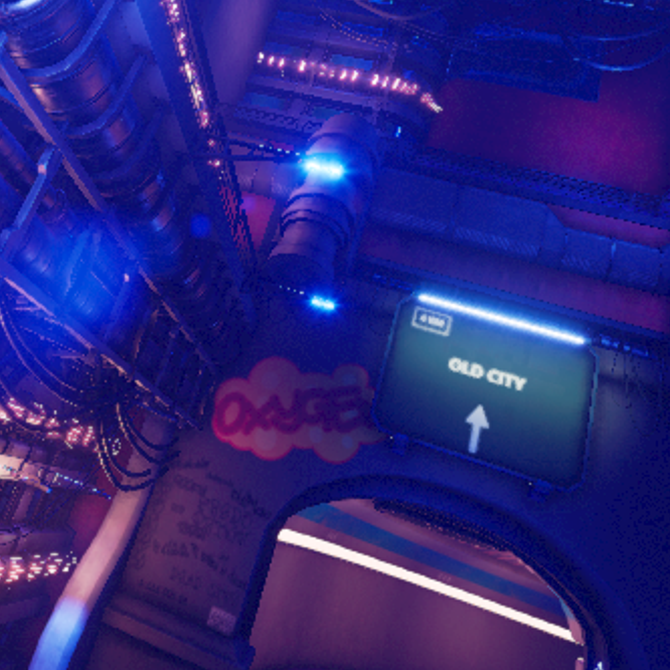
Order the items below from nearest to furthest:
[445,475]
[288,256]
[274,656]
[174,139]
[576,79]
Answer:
1. [174,139]
2. [288,256]
3. [445,475]
4. [274,656]
5. [576,79]

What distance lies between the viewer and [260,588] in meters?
28.1

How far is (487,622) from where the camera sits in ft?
197

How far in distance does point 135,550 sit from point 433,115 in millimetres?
32779

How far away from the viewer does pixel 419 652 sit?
5508 centimetres

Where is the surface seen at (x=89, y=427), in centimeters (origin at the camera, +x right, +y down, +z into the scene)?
(-944, 343, 2440)

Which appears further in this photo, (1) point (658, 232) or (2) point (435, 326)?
(1) point (658, 232)

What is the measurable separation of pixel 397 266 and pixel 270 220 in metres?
6.45

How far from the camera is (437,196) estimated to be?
1232 inches

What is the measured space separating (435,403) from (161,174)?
54.7 feet

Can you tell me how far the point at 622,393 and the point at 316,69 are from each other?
27370 millimetres

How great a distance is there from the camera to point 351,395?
27305 mm

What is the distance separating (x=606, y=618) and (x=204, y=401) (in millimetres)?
16692

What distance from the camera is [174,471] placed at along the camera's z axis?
2631cm

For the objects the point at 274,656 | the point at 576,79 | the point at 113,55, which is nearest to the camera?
the point at 113,55

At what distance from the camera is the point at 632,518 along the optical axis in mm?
26592

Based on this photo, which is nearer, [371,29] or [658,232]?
[658,232]

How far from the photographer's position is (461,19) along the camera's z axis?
45.8m

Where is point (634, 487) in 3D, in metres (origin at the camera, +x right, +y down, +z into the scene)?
(10.43, 5.07, 26.85)

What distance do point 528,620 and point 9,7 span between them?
64.6m

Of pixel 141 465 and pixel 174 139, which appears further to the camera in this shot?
pixel 141 465

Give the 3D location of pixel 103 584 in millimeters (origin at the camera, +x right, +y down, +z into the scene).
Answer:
(-7898, 8145, 22476)

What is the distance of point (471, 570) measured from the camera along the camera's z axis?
57297 millimetres
